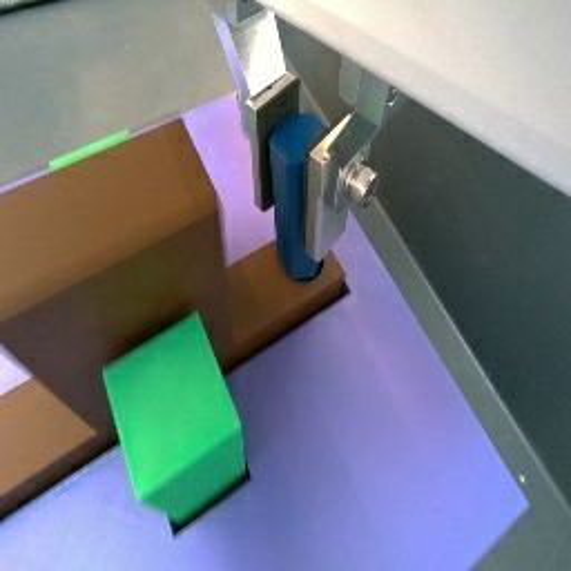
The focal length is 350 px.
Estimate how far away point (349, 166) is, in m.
0.11
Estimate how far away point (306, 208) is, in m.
0.13
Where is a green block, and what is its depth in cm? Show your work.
Pixel: (179, 429)
Edge pixels: (121, 444), (231, 403)
Apparent span = sqrt((231 - 121)^2 + (444 - 403)^2) = 117 px
Physical span: about 3.1 cm
Distance from the camera = focal length * physical span / apparent span = 350 * 3.1 / 117 = 9.3 cm
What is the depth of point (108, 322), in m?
0.10
